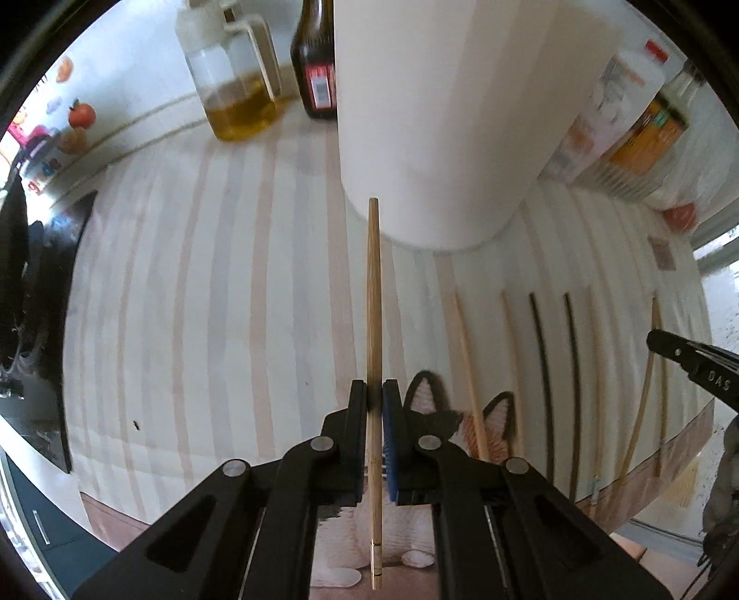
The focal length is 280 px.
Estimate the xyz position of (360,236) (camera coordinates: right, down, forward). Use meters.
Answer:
(-0.009, -0.062, 0.217)

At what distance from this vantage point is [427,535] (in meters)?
0.165

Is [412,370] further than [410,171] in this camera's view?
Yes

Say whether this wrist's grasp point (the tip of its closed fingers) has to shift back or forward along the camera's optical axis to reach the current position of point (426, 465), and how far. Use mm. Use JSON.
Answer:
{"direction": "back", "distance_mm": 59}

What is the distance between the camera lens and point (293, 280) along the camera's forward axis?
20.8cm

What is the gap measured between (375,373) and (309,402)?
0.089m

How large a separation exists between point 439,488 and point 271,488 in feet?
0.145

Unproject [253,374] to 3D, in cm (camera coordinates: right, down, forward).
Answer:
(-8.7, 4.4, 19.2)

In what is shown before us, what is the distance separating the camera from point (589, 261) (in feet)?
0.722

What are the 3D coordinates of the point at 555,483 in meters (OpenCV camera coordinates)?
(0.158, 0.146, 0.174)

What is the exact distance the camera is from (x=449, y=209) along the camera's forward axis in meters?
0.165

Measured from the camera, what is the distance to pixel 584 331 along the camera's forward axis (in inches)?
8.03

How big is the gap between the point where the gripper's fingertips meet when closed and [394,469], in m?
0.060

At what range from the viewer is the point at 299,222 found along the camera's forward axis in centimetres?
21.9

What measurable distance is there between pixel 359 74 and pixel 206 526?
17.5cm

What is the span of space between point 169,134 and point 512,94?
1.339 feet

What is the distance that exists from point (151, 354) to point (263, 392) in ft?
0.384

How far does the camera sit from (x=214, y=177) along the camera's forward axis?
9.10 inches

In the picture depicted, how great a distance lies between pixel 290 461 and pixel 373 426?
2.26 inches

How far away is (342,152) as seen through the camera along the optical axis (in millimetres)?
178

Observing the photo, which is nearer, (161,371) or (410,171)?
(410,171)

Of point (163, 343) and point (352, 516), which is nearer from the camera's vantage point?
point (352, 516)

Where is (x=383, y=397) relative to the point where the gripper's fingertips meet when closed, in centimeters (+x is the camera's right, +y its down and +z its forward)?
(0.4, -0.2, -2.2)

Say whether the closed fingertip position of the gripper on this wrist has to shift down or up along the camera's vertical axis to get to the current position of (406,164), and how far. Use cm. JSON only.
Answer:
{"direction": "up", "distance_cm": 11.6}

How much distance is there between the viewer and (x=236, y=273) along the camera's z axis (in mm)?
208

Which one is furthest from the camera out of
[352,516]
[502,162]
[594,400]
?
[594,400]

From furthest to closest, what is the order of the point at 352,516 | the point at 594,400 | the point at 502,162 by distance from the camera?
the point at 594,400 > the point at 352,516 > the point at 502,162
